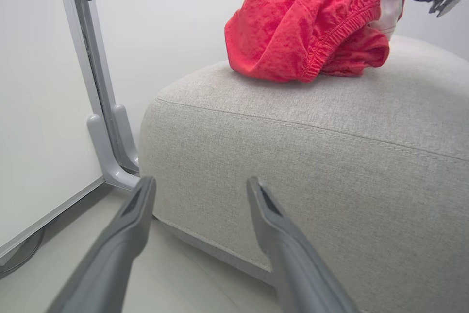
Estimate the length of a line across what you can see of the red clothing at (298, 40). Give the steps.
Actual size ≈ 21.0 cm
Edges: (225, 40), (389, 40)
Size in pixels = 389 − 225 = 164 px
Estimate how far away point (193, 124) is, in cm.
32.3
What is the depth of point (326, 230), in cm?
26.5
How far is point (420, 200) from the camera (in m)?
0.209
